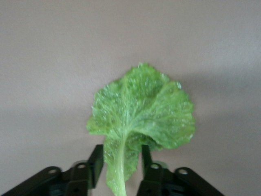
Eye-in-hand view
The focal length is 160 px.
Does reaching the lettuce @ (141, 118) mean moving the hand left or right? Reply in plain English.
In the photo, the lettuce @ (141, 118) is found to the right of the gripper.
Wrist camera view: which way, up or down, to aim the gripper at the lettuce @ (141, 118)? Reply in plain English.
In image space, the end effector points at the lettuce @ (141, 118) after moving up.
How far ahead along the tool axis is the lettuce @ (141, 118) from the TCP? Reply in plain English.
The gripper's remaining advance to be level with the lettuce @ (141, 118) is 28 mm.
